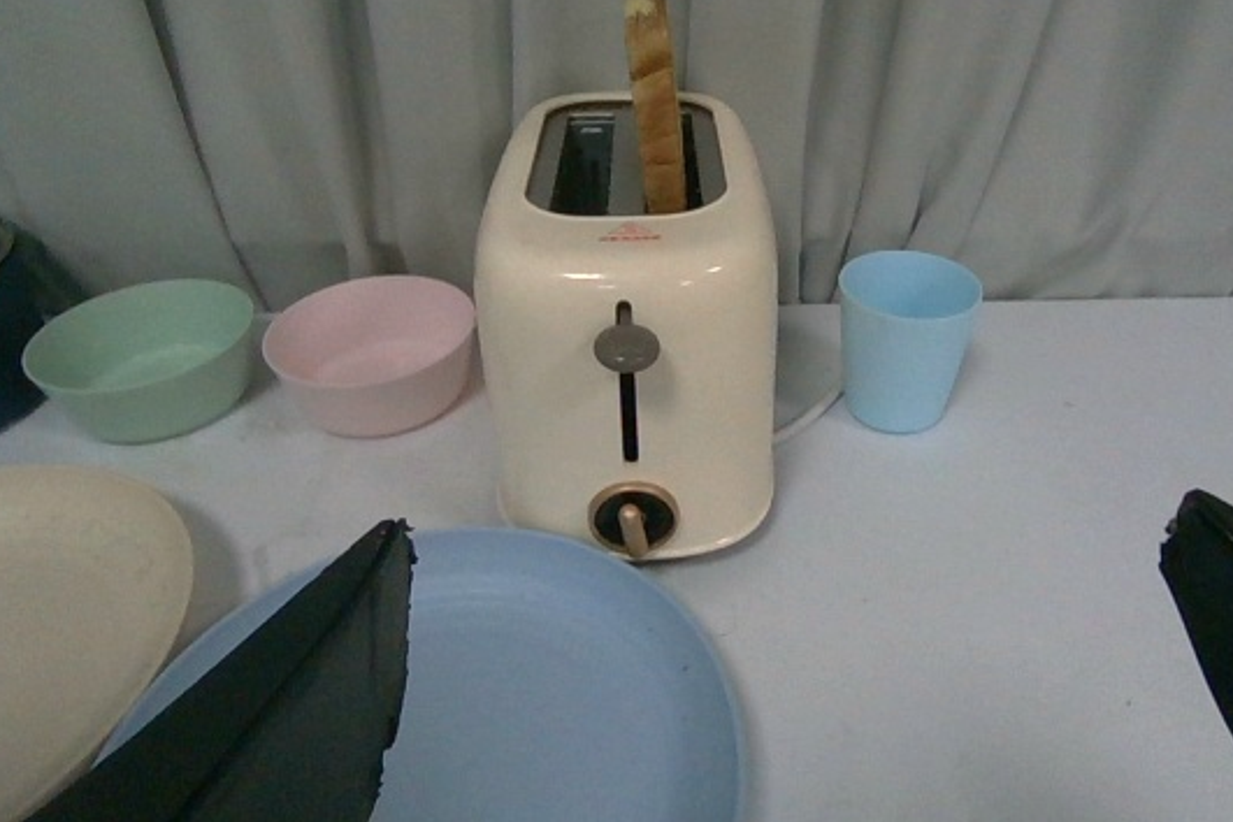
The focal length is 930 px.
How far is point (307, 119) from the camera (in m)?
0.522
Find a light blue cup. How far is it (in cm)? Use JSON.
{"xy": [916, 347], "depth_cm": 48.1}
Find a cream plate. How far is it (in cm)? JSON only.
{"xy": [59, 560], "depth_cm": 43.6}
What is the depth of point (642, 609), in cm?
39.4
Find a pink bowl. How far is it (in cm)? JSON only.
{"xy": [368, 354], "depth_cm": 58.1}
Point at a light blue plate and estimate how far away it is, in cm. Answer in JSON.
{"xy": [570, 730], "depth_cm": 36.0}
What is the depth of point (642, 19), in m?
0.401
